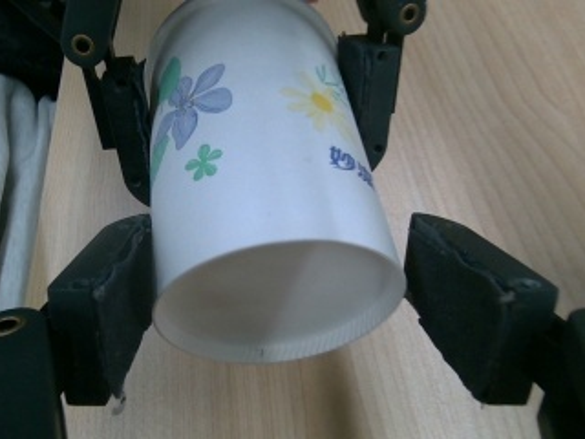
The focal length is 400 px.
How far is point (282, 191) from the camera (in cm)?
7.0
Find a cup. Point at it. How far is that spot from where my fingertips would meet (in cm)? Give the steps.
Where the fingertips would meet: pixel (279, 242), depth ~ 11.2 cm
Cup: pixel (282, 277), depth ~ 7.4 cm
Ahead = object depth - fingertip depth = 7.4 - 11.2 = -3.8 cm
Right of the fingertips ~ -0.2 cm
Down from the fingertips ~ 0.4 cm
Total distance = sqrt(ahead**2 + right**2 + down**2) = sqrt((-3.8)**2 + (-0.2)**2 + 0.4**2) = 3.8 cm
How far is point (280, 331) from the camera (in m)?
0.103
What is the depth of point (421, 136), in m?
0.190
